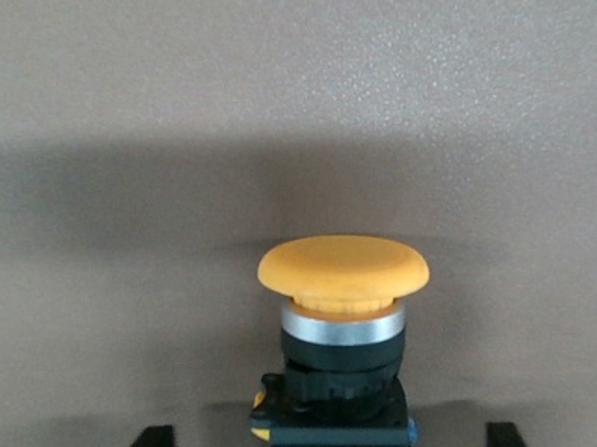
From the lens, the yellow-capped button at column 340, row 277 is about 0.125 meters away.
The maximum extent of the yellow-capped button at column 340, row 277 is roughly 0.038 meters.
